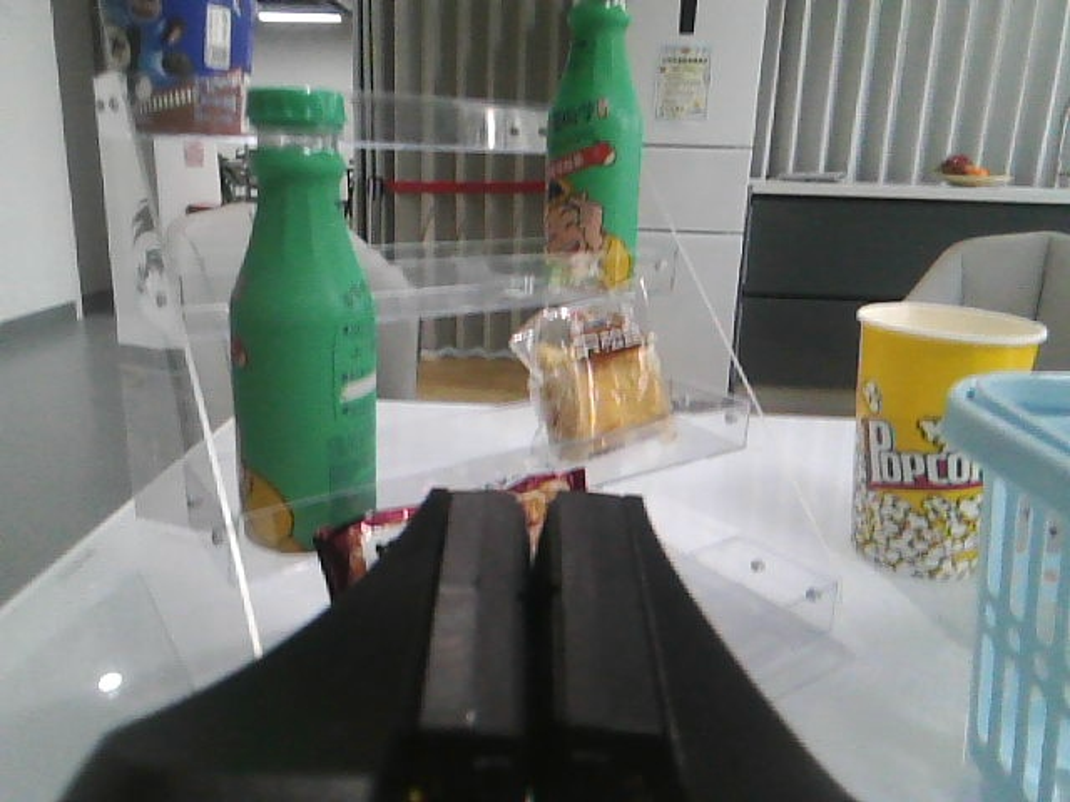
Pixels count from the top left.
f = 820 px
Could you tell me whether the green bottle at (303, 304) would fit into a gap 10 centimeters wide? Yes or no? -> Yes
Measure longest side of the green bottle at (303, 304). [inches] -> 8.0 inches
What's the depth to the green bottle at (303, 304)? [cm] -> 36.0 centimeters
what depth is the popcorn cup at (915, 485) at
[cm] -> 57.2 centimeters
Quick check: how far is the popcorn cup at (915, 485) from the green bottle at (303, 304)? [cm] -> 43.6 centimeters
